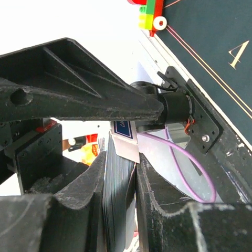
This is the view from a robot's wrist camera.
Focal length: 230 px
<question>Along the viewing direction, how far away is the deck near (116,205)?
a. 10.3 cm b. 20.0 cm</question>
<answer>a</answer>
<question>Lateral shift needed to align the end effector with the deck near (116,205)? (Unit: cm)</question>
<answer>Left 0.2 cm</answer>
